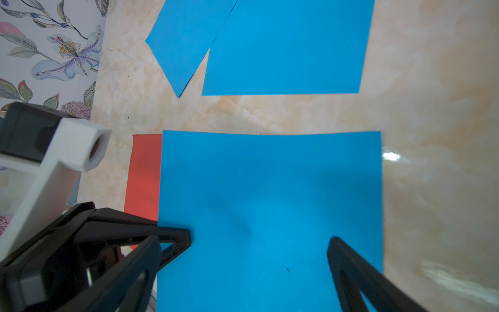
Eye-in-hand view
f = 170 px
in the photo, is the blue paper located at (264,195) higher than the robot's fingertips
yes
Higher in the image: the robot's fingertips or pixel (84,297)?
the robot's fingertips
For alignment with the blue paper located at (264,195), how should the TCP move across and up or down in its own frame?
right 0.7 inches / down 0.8 inches
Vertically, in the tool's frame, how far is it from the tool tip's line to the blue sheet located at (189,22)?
up 5.4 inches
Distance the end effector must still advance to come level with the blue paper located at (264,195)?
~2.7 inches
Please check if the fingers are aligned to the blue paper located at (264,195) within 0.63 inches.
no
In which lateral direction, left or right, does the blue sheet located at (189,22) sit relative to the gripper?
left
